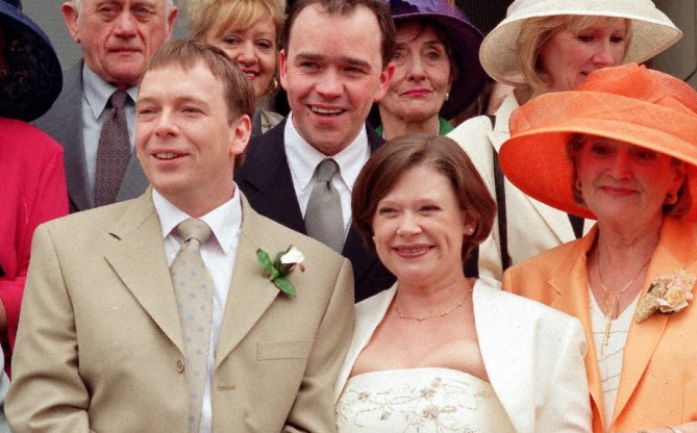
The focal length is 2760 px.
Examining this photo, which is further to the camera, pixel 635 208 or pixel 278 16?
pixel 278 16

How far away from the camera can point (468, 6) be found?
11.9 metres

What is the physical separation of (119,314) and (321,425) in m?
0.57

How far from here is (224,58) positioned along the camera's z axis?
7.37 m

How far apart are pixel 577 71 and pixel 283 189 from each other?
1.00 meters

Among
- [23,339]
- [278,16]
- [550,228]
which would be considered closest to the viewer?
[23,339]

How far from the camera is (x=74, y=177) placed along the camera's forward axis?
8873mm

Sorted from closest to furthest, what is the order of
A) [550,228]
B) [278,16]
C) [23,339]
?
[23,339] < [550,228] < [278,16]

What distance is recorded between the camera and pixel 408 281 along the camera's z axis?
7201mm

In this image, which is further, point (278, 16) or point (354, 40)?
point (278, 16)

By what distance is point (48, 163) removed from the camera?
327 inches

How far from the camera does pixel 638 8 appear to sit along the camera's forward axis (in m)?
8.48

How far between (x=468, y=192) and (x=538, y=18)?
4.46 feet

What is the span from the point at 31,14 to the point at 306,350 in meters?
4.99

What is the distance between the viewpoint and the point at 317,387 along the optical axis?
688 cm

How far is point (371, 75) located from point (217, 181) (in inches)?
48.2

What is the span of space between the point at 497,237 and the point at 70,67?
2.87 metres

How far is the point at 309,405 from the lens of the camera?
6845mm

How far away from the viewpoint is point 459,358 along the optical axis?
6912 millimetres

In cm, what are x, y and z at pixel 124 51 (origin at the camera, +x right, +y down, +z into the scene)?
(-76, -56, 930)

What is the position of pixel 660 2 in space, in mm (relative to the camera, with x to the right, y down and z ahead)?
(1383, -951, 12265)

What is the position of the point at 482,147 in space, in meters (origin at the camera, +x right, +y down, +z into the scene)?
(0.41, -0.21, 8.33)

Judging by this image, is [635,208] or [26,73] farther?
[26,73]
